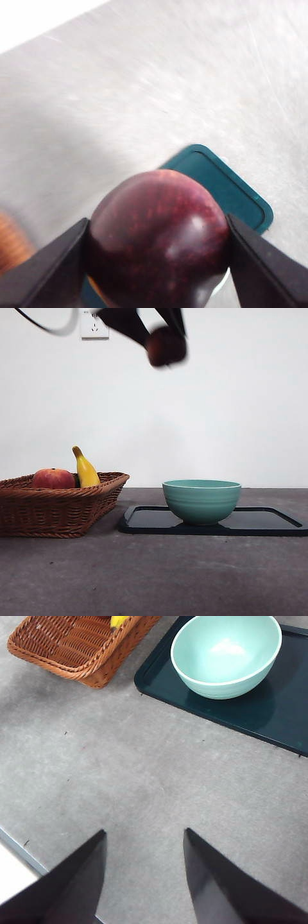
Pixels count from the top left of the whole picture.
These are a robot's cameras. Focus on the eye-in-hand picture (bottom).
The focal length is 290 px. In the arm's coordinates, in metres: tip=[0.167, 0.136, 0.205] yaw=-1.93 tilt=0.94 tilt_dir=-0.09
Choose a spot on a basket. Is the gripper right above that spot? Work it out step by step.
Basket: at (81, 645)
Going straight down, the gripper lands at: (208, 892)
Offset right in the image ≈ -0.166 m
Offset up in the image ≈ 0.381 m
Image right, in the arm's axes = (cos(yaw), sin(yaw)) = (cos(-1.93), sin(-1.93)) = (-0.352, -0.936)
Image up, in the arm's axes = (-sin(yaw), cos(yaw)) = (0.936, -0.352)
Move = offset right × image right + offset up × image up = -0.166 × (-0.352, -0.936) + 0.381 × (0.936, -0.352) = (0.415, 0.021) m
Target = tip + move = (0.167, 0.136) + (0.415, 0.021) = (0.582, 0.157) m
Length of the move = √(0.415² + 0.021²) = 0.416 m
Lined up (within 0.02 m)? 0.416 ≥ 0.02, so no
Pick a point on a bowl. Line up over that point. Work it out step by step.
Bowl: at (225, 657)
Going straight down, the gripper lands at: (208, 892)
Offset right in the image ≈ 0.053 m
Offset up in the image ≈ 0.278 m
Image right, in the arm's axes = (cos(yaw), sin(yaw)) = (cos(-1.93), sin(-1.93)) = (-0.352, -0.936)
Image up, in the arm's axes = (-sin(yaw), cos(yaw)) = (0.936, -0.352)
Move = offset right × image right + offset up × image up = 0.053 × (-0.352, -0.936) + 0.278 × (0.936, -0.352) = (0.242, -0.147) m
Target = tip + move = (0.167, 0.136) + (0.242, -0.147) = (0.409, -0.011) m
Length of the move = √(0.242² + (-0.147)²) = 0.283 m
Lined up to begin with (within 0.02 m)? 0.283 ≥ 0.02, so no
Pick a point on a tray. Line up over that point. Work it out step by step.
Tray: at (293, 705)
Going straight down, the gripper lands at: (208, 892)
Offset right in the image ≈ 0.114 m
Offset up in the image ≈ 0.191 m
Image right, in the arm's axes = (cos(yaw), sin(yaw)) = (cos(-1.93), sin(-1.93)) = (-0.352, -0.936)
Image up, in the arm's axes = (-sin(yaw), cos(yaw)) = (0.936, -0.352)
Move = offset right × image right + offset up × image up = 0.114 × (-0.352, -0.936) + 0.191 × (0.936, -0.352) = (0.139, -0.174) m
Target = tip + move = (0.167, 0.136) + (0.139, -0.174) = (0.306, -0.038) m
Length of the move = √(0.139² + (-0.174)²) = 0.223 m
Lined up to begin with (within 0.02 m)? 0.223 ≥ 0.02, so no
